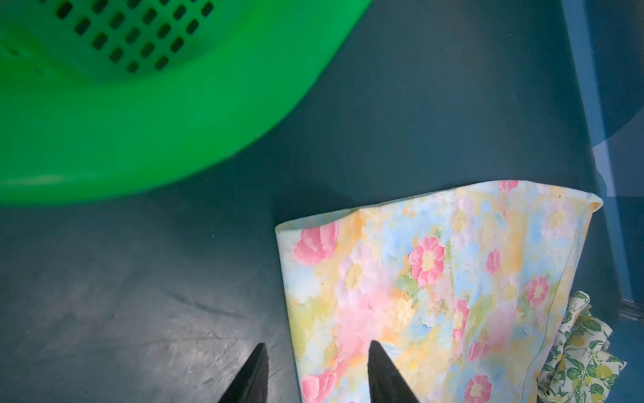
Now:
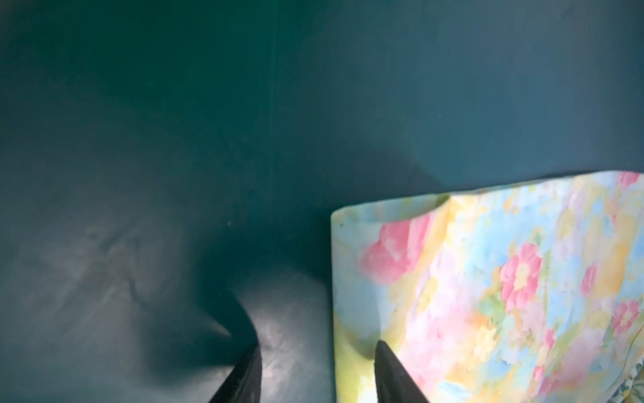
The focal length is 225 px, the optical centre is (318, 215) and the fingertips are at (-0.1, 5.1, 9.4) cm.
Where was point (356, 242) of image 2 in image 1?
[289, 242]
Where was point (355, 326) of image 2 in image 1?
[296, 295]
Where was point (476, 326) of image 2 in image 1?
[396, 298]
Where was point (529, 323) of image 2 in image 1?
[440, 295]
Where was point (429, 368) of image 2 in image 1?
[365, 332]
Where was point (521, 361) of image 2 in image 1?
[440, 325]
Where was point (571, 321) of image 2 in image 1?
[481, 294]
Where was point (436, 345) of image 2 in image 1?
[369, 314]
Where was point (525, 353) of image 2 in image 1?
[441, 318]
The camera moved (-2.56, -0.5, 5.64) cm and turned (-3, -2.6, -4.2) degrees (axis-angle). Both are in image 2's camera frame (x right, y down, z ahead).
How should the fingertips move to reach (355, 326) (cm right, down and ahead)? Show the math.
In image 1: (296, 295)
Lens distortion: small
Without the rotation = (296, 295) rotated by (3, 2.6, 4.2) degrees = (301, 280)
Parallax in x = 301 - 355 = -54 px
Pixels from centre = 301 - 318 = -17 px
Depth = (focal length * move right - pixels from centre * move ahead) / parallax = (225 * (-2.56) - (-17) * 5.64) / (-54) = (-576 - (-95.88)) / (-54) = -480.12 / (-54) = 8.9 cm
Right of the camera: about 1.5 cm
Down from the camera: about 4.1 cm
Offset = (right, down, depth) - fingertips = (1.5, 4.1, 8.9) - (-0.1, 5.1, 9.4) = (1.6, -1.0, -0.5) cm
Would the fingertips close on that exact spot? maybe
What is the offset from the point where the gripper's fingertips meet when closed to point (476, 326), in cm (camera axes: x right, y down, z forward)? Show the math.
In image 1: (396, 298)
Lens distortion: small
Without the rotation = (396, 298) rotated by (3, 2.6, 4.2) degrees = (400, 292)
Parallax in x = 400 - 476 = -76 px
Pixels from centre = 400 - 318 = 82 px
Depth = (focal length * move right - pixels from centre * move ahead) / parallax = (225 * (-2.56) - 82 * 5.64) / (-76) = (-576 - 462.48) / (-76) = -1038.48 / (-76) = 13.7 cm
Right of the camera: about 9.7 cm
Down from the camera: about 6.3 cm
Offset = (right, down, depth) - fingertips = (9.7, 6.3, 13.7) - (-0.1, 5.1, 9.4) = (9.8, 1.2, 4.3) cm
Would the fingertips close on that exact spot? no
